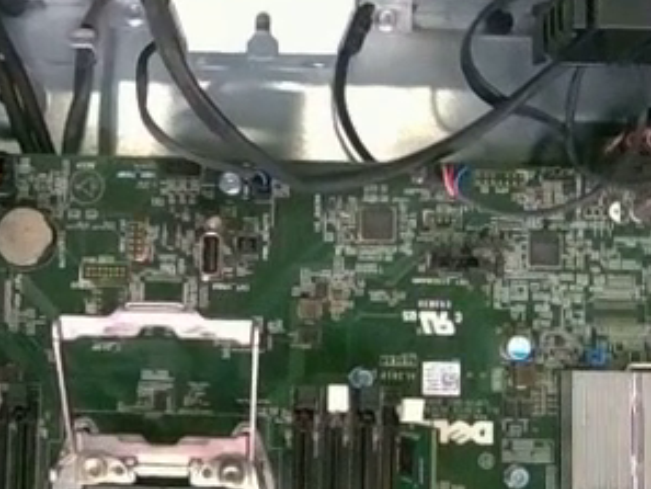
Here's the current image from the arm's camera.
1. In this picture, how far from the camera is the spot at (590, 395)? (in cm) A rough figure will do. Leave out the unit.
30
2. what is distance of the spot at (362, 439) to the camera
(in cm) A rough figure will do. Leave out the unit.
29
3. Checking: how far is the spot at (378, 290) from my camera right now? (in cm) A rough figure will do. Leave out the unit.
31
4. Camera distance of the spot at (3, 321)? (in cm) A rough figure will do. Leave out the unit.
29
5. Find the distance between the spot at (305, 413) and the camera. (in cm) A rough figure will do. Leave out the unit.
29
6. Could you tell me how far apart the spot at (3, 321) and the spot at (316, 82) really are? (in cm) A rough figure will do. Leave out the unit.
14
